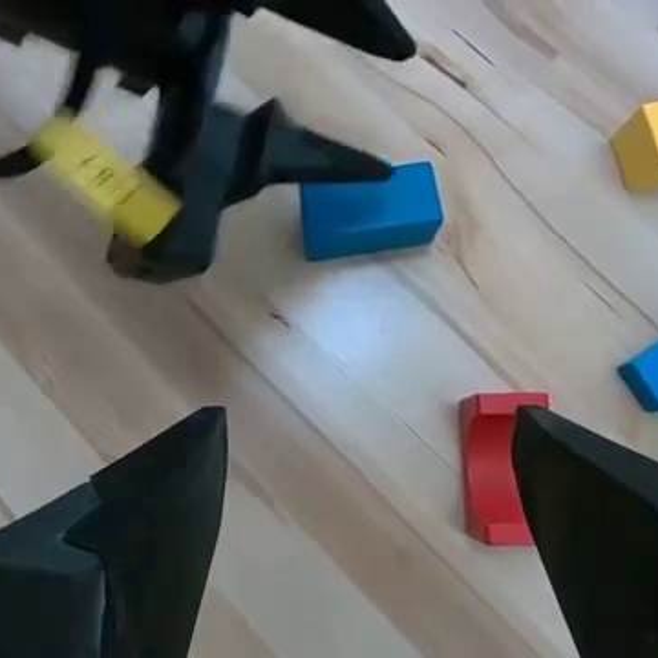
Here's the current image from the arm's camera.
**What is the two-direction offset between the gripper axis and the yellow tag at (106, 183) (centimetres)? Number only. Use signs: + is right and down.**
(-7.0, -3.6)

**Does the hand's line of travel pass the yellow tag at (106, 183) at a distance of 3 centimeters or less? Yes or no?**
No

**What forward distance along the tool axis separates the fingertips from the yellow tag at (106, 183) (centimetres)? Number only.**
7.8

